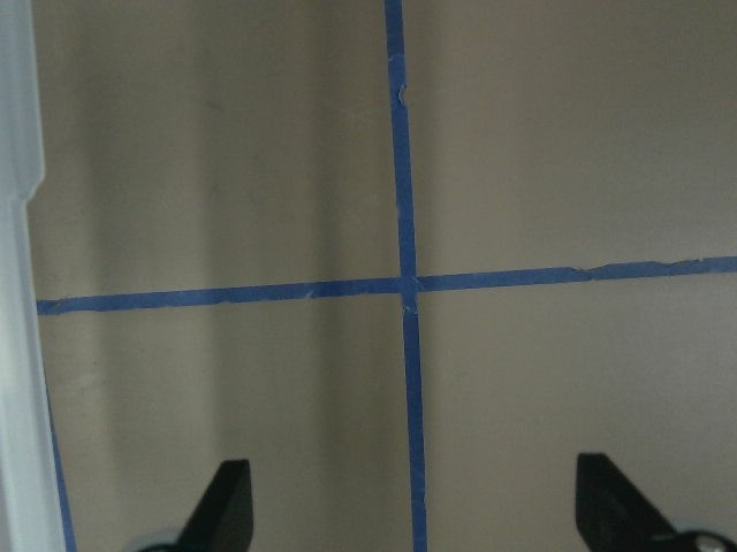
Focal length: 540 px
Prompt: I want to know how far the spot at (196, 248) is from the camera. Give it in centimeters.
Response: 33 centimeters.

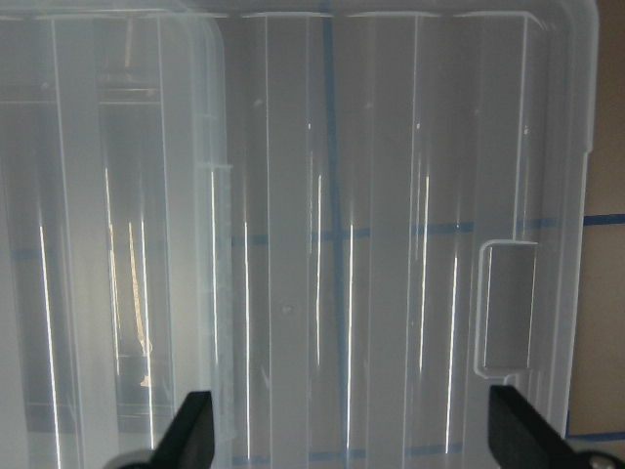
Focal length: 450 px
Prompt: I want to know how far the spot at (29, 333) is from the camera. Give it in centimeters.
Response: 46 centimeters.

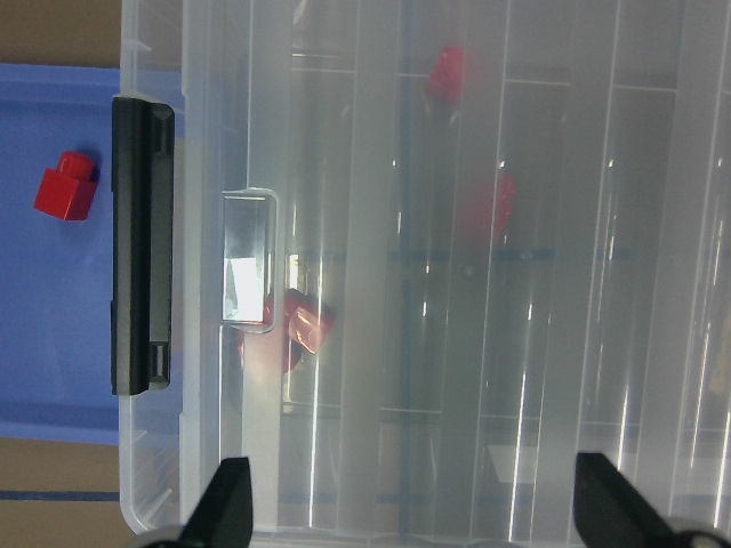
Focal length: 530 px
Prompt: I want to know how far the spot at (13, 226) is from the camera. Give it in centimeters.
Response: 48 centimeters.

